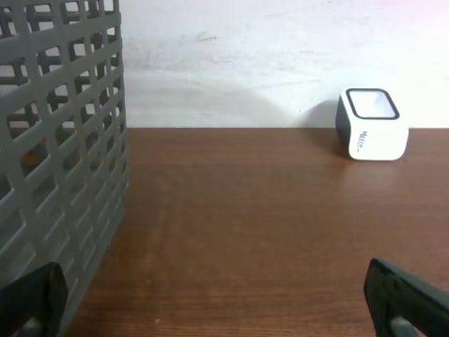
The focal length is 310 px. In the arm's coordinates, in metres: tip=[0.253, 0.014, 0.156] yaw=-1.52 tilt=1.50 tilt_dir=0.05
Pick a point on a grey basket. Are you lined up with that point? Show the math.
Grey basket: at (32, 220)
Spot straight below the gripper: below the image
Gap right in the image ≈ -0.107 m
Gap up in the image ≈ 0.072 m
Image right, in the arm's axes = (cos(yaw), sin(yaw)) = (cos(-1.52), sin(-1.52)) = (0.051, -0.999)
Image up, in the arm's axes = (-sin(yaw), cos(yaw)) = (0.999, 0.051)
Move = gap right · image right + gap up · image up = -0.107 · (0.051, -0.999) + 0.072 · (0.999, 0.051) = (0.066, 0.111) m
Target = tip + move = (0.253, 0.014) + (0.066, 0.111) = (0.319, 0.125) m
Length of the move = √(0.066² + 0.111²) = 0.129 m
Lined up (within 0.02 m)? 0.129 ≥ 0.02, so no
